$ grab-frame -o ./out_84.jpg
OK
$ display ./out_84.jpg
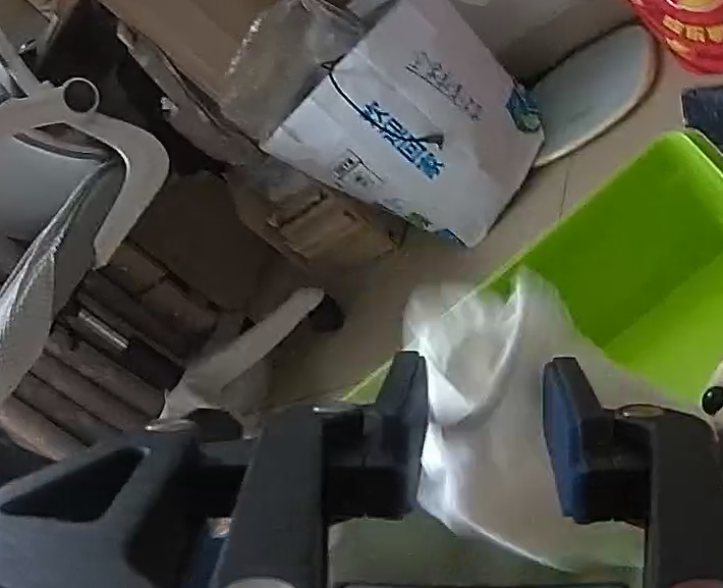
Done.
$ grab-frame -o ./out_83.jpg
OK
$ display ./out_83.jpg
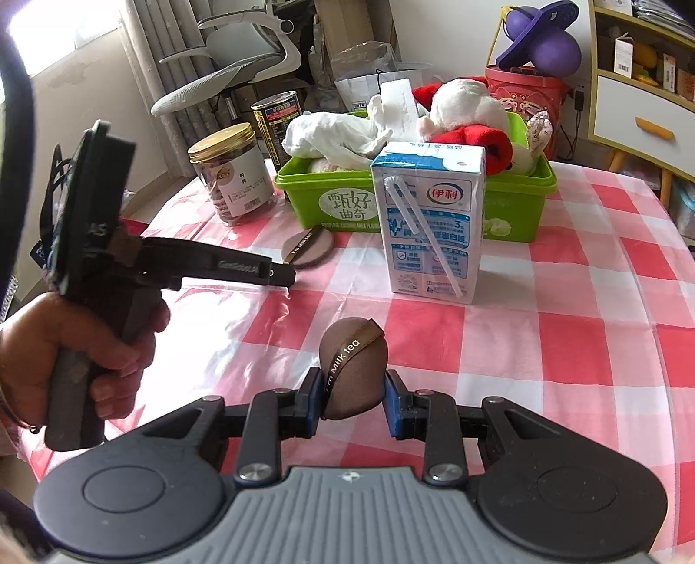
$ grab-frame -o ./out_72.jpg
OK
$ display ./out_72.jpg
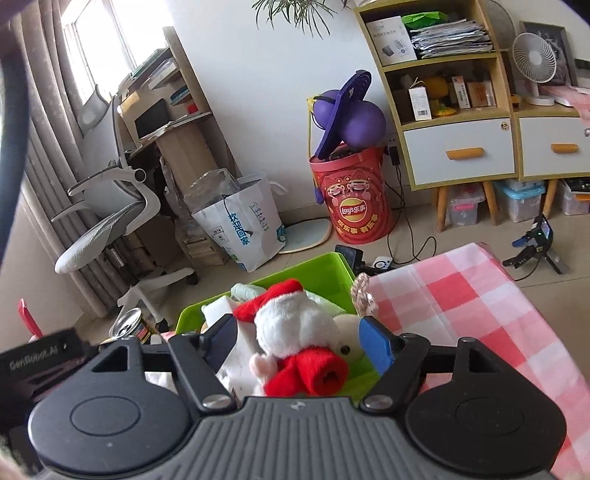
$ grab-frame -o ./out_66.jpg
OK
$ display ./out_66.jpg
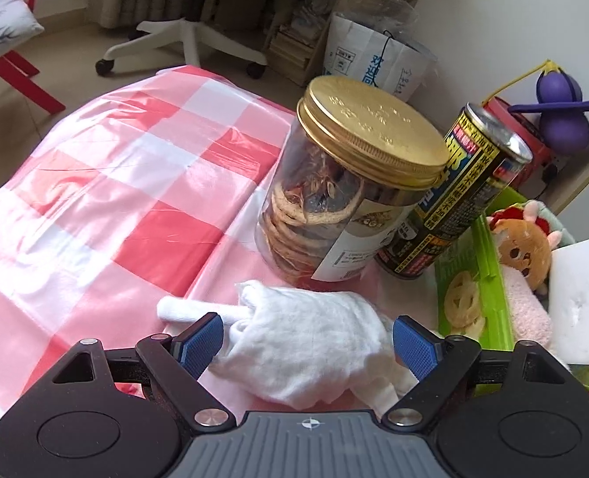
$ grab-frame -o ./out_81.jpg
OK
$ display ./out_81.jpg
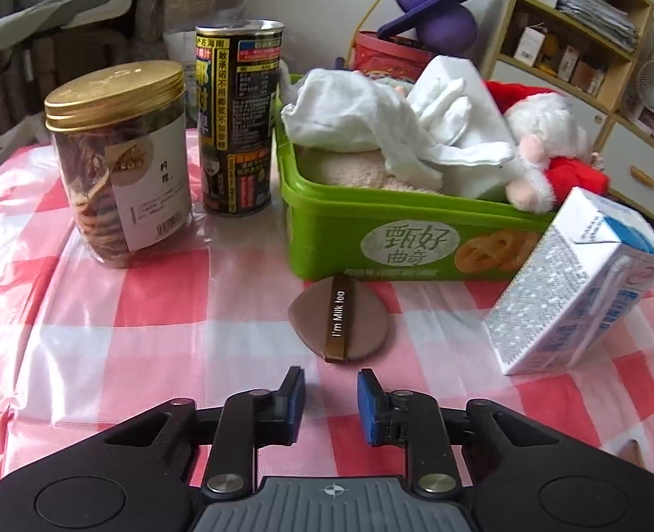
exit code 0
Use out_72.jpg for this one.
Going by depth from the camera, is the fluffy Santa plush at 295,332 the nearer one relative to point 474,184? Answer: yes
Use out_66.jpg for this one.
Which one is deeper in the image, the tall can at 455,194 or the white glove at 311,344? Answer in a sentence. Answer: Between the white glove at 311,344 and the tall can at 455,194, the more distant from the lens is the tall can.
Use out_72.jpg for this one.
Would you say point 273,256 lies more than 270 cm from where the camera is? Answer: no
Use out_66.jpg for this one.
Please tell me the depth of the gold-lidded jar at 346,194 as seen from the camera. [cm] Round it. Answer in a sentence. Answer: The gold-lidded jar at 346,194 has a depth from the camera of 15 cm.
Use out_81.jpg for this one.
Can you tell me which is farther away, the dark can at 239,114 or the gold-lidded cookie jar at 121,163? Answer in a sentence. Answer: Between the dark can at 239,114 and the gold-lidded cookie jar at 121,163, the one lying at greater depth is the dark can.
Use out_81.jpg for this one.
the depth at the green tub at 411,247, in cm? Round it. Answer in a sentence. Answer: Measured from the camera, the green tub at 411,247 is 19 cm away.
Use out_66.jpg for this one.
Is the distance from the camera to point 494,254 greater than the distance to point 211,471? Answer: yes
